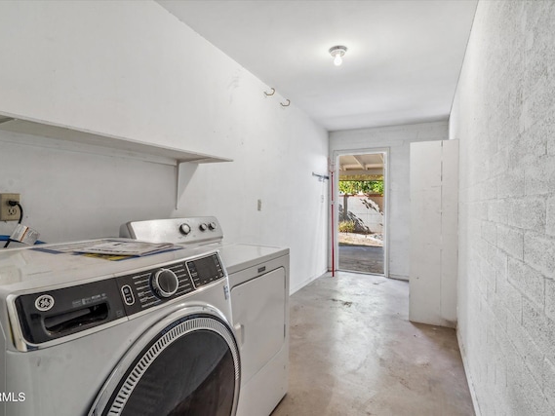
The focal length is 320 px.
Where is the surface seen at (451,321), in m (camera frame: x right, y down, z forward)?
(1.64, 1.07, 3.04)

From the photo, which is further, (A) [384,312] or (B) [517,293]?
(A) [384,312]

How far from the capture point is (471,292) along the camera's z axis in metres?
2.08

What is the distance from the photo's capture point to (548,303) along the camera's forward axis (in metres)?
0.82

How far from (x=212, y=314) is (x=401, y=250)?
4.51m

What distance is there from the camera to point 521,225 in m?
1.06

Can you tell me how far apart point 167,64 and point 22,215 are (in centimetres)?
126

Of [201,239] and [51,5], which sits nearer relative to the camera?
[51,5]

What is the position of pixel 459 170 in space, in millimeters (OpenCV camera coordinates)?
(1650, -344, 2918)

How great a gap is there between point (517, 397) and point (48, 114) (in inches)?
83.5

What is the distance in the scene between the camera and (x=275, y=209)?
3.50m

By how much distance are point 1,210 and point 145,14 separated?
54.0 inches

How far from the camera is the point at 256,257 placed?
1.56m

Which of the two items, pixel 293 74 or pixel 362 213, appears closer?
pixel 293 74

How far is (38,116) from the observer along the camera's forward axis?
136cm

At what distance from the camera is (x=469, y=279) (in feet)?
7.20

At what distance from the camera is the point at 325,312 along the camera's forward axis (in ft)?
11.0

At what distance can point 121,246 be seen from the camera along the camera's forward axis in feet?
3.75

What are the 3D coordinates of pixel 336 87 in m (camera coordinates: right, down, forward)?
(0.64, -1.30, 3.42)

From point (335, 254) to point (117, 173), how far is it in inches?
161

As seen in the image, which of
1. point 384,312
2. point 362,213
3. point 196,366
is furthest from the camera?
point 362,213

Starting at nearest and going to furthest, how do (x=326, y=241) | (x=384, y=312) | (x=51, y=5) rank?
(x=51, y=5) → (x=384, y=312) → (x=326, y=241)

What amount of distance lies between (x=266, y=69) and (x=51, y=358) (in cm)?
287
